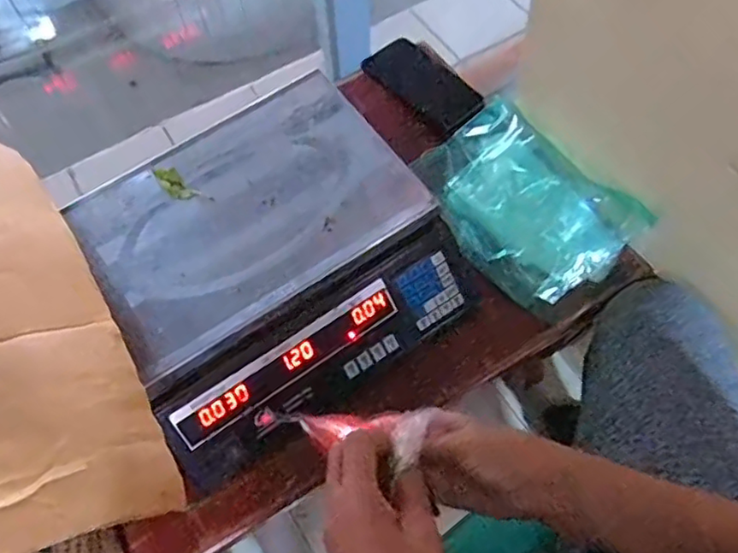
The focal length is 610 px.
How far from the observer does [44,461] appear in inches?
14.84

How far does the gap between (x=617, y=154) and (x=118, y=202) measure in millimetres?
500

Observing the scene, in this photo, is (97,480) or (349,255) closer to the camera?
(97,480)

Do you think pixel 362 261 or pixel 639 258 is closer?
pixel 362 261

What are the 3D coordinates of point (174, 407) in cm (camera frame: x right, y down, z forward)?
(-17.6, 11.8, 54.3)

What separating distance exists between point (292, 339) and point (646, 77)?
392 mm

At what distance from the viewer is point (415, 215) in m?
0.594

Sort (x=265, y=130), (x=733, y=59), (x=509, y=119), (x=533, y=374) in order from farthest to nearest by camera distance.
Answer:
(x=533, y=374) > (x=509, y=119) > (x=265, y=130) > (x=733, y=59)

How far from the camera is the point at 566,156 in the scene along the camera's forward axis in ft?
2.233

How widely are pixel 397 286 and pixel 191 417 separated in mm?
231

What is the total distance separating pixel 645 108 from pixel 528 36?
146 millimetres

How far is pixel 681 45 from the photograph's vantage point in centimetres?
49.3

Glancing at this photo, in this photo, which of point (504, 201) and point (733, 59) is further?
point (504, 201)

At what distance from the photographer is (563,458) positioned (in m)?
0.410

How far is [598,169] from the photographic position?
2.126ft

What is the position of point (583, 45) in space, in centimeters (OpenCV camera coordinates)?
(20.0, -21.6, 57.9)

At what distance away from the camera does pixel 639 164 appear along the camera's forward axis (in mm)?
598

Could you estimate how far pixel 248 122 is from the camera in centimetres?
65.2

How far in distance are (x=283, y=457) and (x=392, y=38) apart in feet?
3.339

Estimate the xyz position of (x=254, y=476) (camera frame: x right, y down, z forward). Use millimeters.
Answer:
(-109, 190, 573)

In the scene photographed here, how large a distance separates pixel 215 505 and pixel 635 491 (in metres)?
0.364

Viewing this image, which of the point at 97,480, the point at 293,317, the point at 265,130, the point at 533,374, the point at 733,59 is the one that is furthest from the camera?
the point at 533,374

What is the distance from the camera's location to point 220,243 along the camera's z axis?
58.9 centimetres
